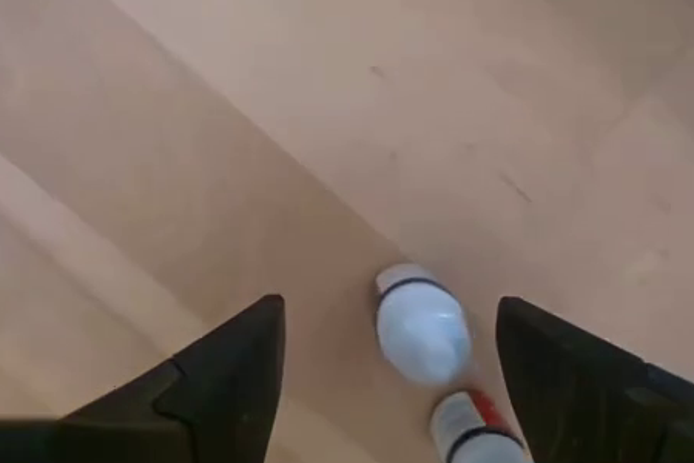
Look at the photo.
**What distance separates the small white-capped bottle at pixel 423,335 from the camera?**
10.5 centimeters

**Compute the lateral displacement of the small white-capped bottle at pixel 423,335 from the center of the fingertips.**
0.5 centimeters to the right

